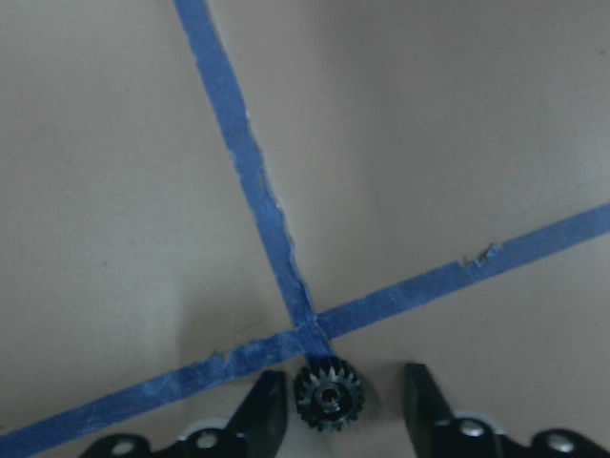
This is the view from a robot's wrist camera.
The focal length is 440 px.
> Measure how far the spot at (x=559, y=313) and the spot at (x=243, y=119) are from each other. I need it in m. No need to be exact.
0.13
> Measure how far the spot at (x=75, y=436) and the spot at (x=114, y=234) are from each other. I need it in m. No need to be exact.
0.07
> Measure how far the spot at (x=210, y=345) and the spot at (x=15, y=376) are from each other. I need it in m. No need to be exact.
0.06
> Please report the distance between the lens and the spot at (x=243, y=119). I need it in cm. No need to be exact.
14
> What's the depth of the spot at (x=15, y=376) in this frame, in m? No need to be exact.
0.14
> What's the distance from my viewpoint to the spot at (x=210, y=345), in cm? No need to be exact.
15
